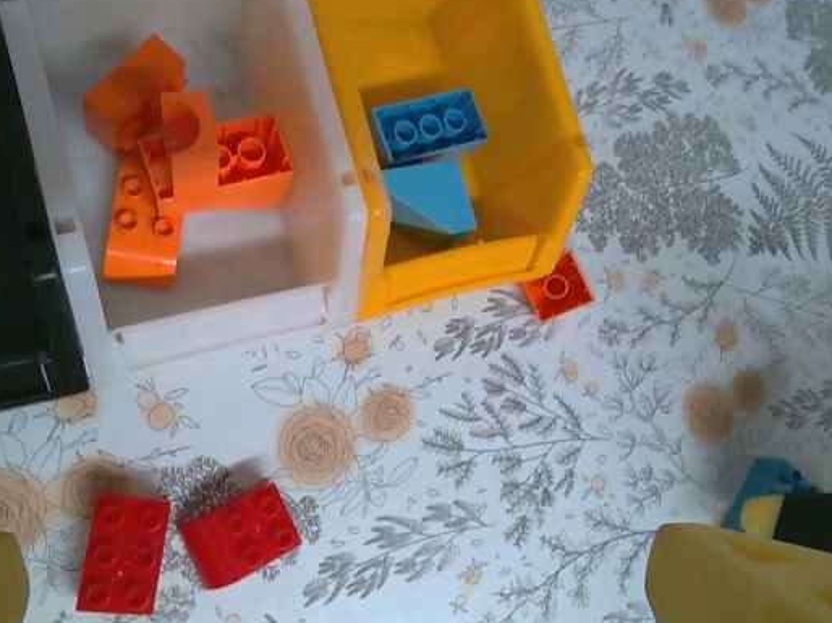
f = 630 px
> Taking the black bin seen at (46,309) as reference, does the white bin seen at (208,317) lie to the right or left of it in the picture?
right
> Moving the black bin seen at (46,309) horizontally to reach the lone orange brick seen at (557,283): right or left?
right
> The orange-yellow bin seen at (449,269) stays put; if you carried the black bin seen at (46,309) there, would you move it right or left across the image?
right
